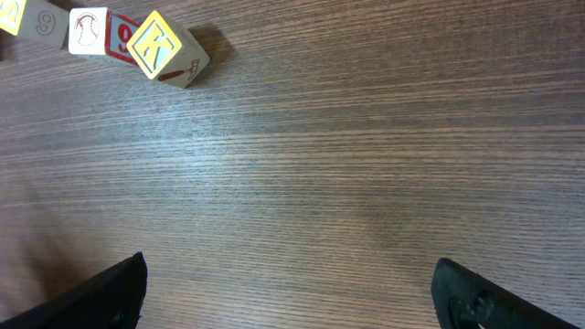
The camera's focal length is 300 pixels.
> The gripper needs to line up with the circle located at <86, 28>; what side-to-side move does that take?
130 millimetres left.
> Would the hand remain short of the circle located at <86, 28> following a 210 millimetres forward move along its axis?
No.
